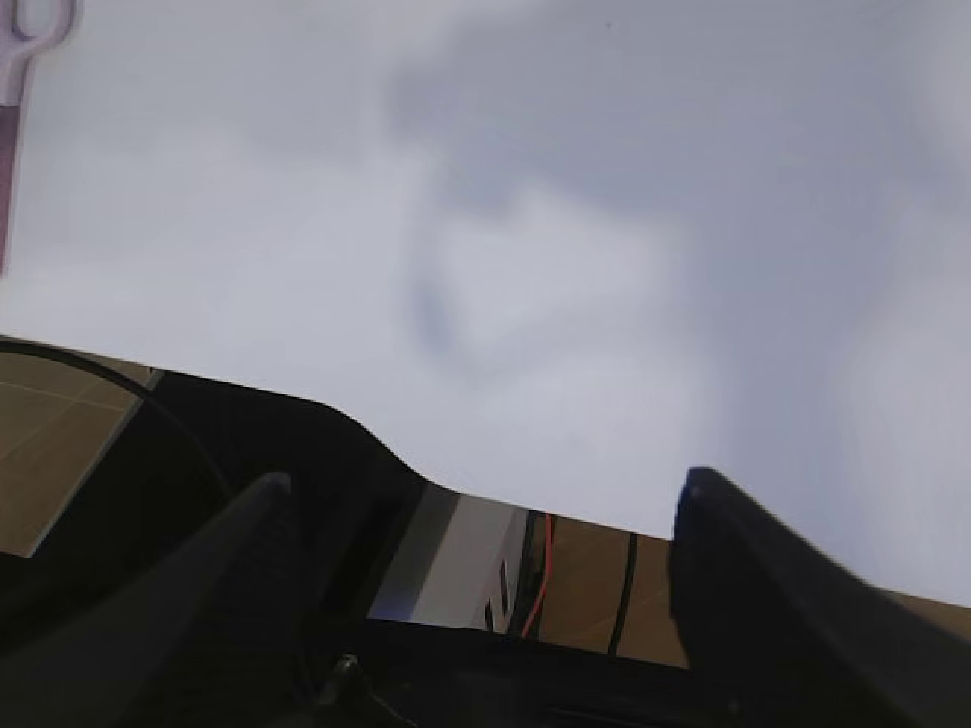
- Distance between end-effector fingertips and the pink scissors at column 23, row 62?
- 24.7cm
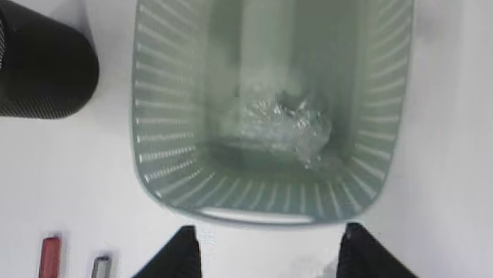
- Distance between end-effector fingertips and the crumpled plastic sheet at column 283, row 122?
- 16.3cm
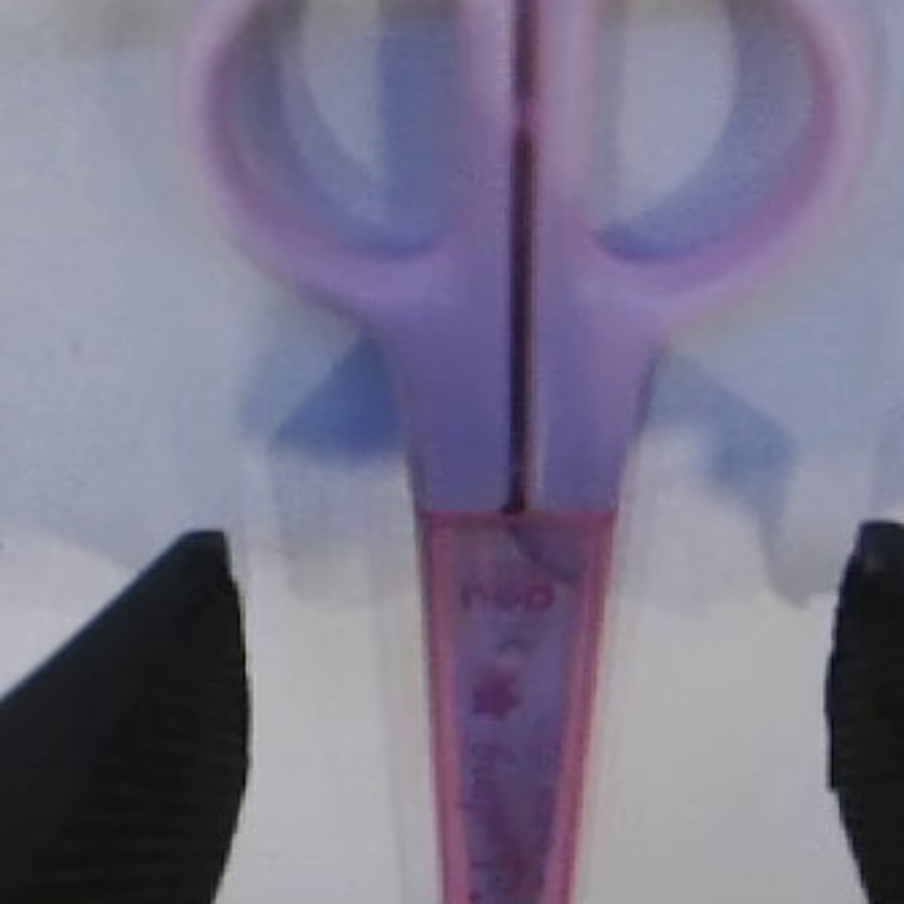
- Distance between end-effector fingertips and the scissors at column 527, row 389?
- 1.8cm
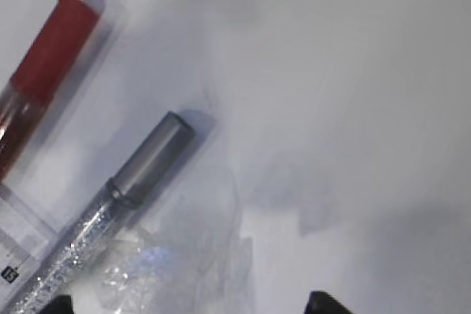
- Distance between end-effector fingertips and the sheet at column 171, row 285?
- 5.2cm
